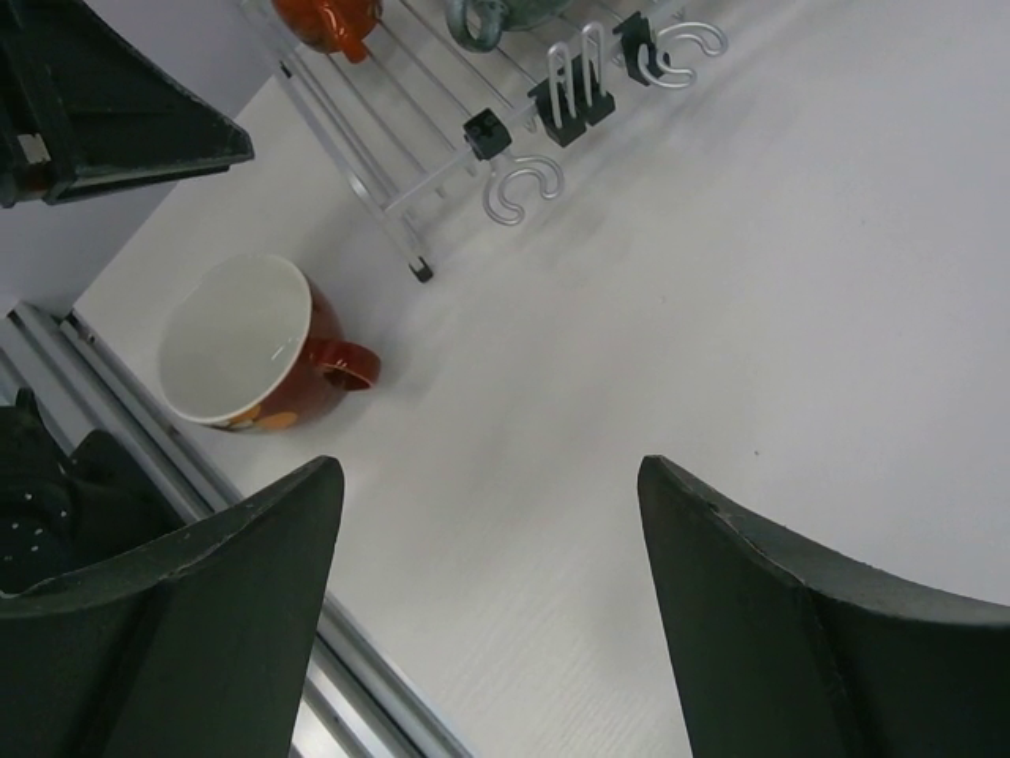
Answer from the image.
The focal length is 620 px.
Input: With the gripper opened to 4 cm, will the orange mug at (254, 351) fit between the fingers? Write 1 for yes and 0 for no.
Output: 0
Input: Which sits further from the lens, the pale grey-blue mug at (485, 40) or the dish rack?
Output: Probably the dish rack.
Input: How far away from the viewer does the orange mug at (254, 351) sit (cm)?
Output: That's 42.1 cm.
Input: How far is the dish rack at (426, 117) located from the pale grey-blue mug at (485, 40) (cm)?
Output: It comes to 9.1 cm.
